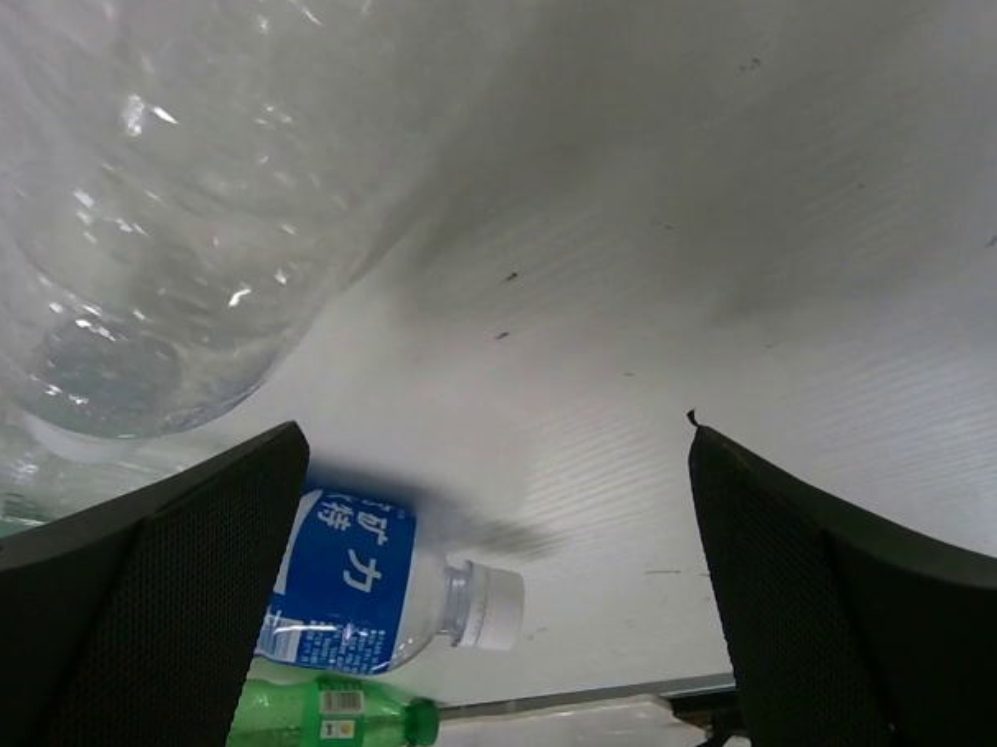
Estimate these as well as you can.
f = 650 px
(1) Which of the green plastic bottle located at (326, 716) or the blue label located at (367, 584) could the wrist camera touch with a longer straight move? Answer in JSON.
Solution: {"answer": "the green plastic bottle"}
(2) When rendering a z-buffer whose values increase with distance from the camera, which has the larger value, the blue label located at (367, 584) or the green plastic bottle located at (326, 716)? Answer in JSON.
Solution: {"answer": "the green plastic bottle"}
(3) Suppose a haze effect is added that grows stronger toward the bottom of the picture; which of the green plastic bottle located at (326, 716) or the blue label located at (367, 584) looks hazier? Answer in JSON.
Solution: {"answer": "the green plastic bottle"}
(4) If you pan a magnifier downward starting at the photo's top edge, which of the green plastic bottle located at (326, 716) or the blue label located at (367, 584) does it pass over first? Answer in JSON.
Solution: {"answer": "the blue label"}
